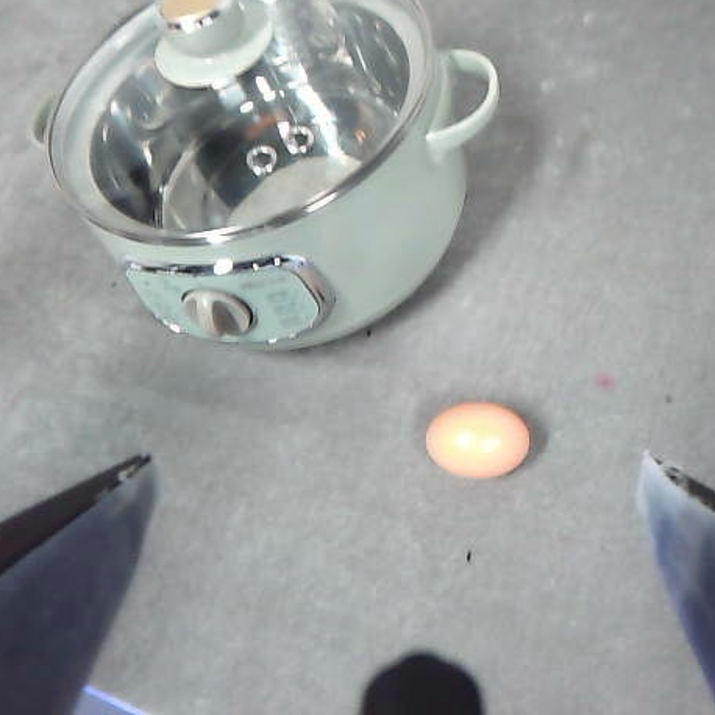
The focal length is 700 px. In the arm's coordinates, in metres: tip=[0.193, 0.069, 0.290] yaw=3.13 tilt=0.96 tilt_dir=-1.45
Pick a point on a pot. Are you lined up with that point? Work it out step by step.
Pot: at (269, 153)
Where the gripper would land, going straight down: (510, 698)
Gap right in the picture ≈ -0.146 m
Gap up in the picture ≈ 0.341 m
Picture right, in the arm's axes = (cos(yaw), sin(yaw)) = (cos(3.13), sin(3.13)) = (-1.000, 0.012)
Picture up, in the arm's axes = (-sin(yaw), cos(yaw)) = (-0.012, -1.000)
Move = gap right × picture right + gap up × picture up = -0.146 × (-1.000, 0.012) + 0.341 × (-0.012, -1.000) = (0.142, -0.343) m
Goal = tip + move = (0.193, 0.069) + (0.142, -0.343) = (0.335, -0.274) m
Distance to move = √(0.142² + (-0.343)²) = 0.371 m
Lined up (within 0.02 m)? 0.371 ≥ 0.02, so no
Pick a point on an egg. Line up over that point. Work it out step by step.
Egg: at (478, 439)
Where the gripper would land, going straight down: (510, 698)
Gap right in the picture ≈ -0.006 m
Gap up in the picture ≈ 0.121 m
Picture right, in the arm's axes = (cos(yaw), sin(yaw)) = (cos(3.13), sin(3.13)) = (-1.000, 0.012)
Picture up, in the arm's axes = (-sin(yaw), cos(yaw)) = (-0.012, -1.000)
Move = gap right × picture right + gap up × picture up = -0.006 × (-1.000, 0.012) + 0.121 × (-0.012, -1.000) = (0.005, -0.121) m
Goal = tip + move = (0.193, 0.069) + (0.005, -0.121) = (0.198, -0.052) m
Distance to move = √(0.005² + (-0.121)²) = 0.121 m
Lined up to begin with (within 0.02 m)? 0.121 ≥ 0.02, so no
